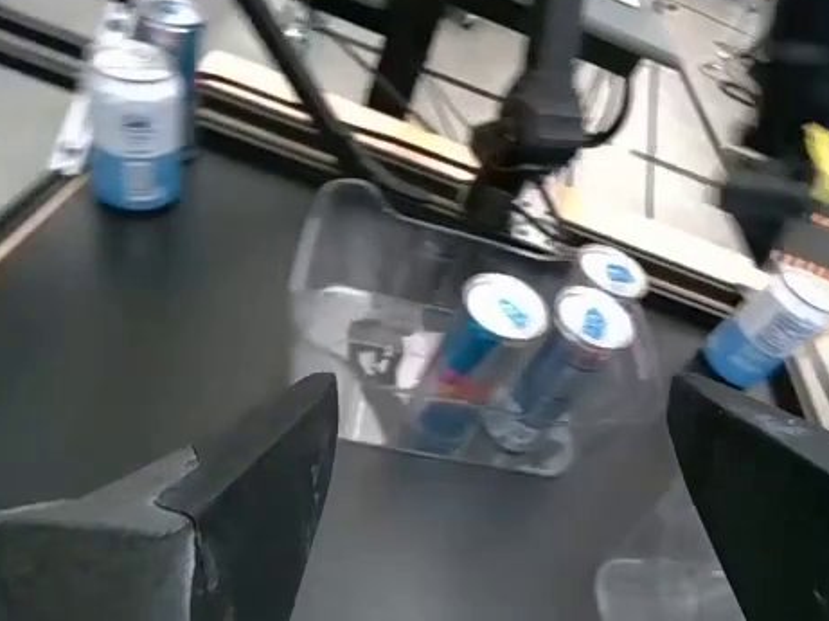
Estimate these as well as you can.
The actual distance between the slim can located at column 500, row 321 and the blue-and-silver soda can located at column 137, row 92 is close to 12.2 in.
At full length, the blue-and-silver soda can located at column 137, row 92 measures close to 5.0 in.
Between the slim can located at column 500, row 321 and the blue-and-silver soda can located at column 137, row 92, the one more in the foreground is the slim can.
